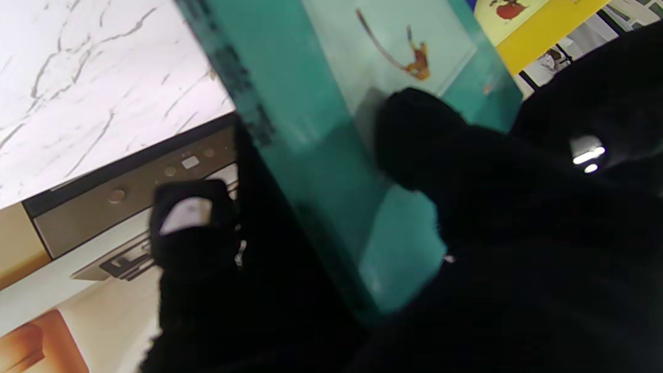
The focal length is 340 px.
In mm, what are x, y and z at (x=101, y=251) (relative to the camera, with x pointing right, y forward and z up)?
(-353, 488, -99)

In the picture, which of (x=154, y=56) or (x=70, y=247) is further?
(x=70, y=247)

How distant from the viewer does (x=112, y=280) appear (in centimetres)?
47.8

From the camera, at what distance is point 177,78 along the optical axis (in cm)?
32.9

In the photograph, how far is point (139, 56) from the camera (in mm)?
274

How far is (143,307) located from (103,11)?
0.420 metres

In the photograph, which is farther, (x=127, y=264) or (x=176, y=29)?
(x=127, y=264)

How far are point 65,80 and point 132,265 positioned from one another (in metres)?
0.345

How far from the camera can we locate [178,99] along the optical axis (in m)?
0.357

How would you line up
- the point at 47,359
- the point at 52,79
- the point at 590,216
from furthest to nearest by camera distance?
the point at 47,359
the point at 52,79
the point at 590,216

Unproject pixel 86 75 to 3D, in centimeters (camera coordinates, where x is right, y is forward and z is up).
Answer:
(-19.9, 25.2, 9.0)

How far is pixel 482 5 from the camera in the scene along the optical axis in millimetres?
281

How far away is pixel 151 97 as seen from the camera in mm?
325

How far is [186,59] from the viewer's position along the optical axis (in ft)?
1.038

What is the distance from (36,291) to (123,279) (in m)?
0.107

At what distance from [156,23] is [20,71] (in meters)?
0.102

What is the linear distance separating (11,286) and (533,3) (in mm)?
671

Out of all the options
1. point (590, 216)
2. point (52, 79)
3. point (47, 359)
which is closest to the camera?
point (590, 216)

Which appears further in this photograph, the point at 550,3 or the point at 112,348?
the point at 112,348

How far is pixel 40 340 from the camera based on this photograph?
1.348 ft

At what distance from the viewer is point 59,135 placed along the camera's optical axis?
279mm

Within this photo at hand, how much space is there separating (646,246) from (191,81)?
0.375 m

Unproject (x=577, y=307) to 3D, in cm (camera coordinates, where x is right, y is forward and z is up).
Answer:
(3.6, 5.2, -1.8)
